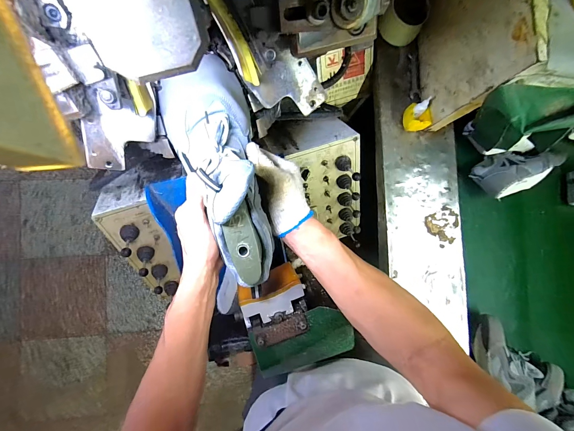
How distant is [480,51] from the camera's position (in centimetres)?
60.2

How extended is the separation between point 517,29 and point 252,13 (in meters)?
0.545

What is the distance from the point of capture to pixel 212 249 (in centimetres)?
36.4

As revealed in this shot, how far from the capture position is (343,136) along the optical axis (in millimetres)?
693

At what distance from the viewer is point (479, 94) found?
23.85 inches

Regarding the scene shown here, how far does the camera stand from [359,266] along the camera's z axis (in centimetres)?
38.1

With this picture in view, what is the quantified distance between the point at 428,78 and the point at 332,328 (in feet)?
2.431

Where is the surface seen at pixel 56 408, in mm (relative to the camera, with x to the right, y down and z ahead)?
(-1138, 949, 1355)

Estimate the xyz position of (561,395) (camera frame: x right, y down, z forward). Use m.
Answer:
(0.797, 0.523, 0.797)

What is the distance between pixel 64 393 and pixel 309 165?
5.483ft

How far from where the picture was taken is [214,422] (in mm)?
1529

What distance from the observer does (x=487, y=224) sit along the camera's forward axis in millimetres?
878

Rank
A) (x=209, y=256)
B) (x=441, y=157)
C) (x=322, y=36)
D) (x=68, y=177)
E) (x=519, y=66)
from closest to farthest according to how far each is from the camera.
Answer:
1. (x=322, y=36)
2. (x=209, y=256)
3. (x=519, y=66)
4. (x=441, y=157)
5. (x=68, y=177)

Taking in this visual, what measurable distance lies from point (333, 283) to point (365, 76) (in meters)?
0.711

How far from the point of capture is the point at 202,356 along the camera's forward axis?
1.207ft

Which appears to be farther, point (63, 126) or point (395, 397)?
point (395, 397)

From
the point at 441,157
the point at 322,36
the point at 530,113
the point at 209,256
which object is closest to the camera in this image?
the point at 322,36

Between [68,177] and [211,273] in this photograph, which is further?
[68,177]

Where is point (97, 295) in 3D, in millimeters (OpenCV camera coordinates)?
(-942, 397, 1367)

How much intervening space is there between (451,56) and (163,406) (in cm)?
92.0

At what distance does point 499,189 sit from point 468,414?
0.734 m

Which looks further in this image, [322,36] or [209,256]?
[209,256]

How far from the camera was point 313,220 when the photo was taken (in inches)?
15.59
